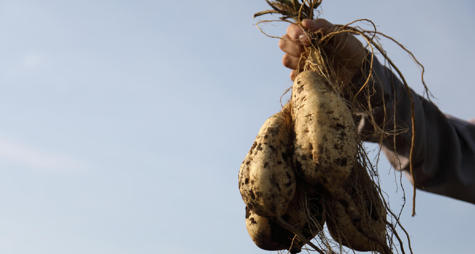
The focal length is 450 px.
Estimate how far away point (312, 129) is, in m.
0.605
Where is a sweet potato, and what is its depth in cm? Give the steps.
Position in the image: (322, 132)
Edge pixels: (308, 70), (332, 187)
Apparent span = sqrt((332 - 308)**2 + (187 - 70)**2) = 119 px
Actual span ~ 16.0 cm
Depth = focal length * actual span / apparent span = 450 * 16.0 / 119 = 60.5 cm
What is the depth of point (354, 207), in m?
0.631
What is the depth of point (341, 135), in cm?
59.5
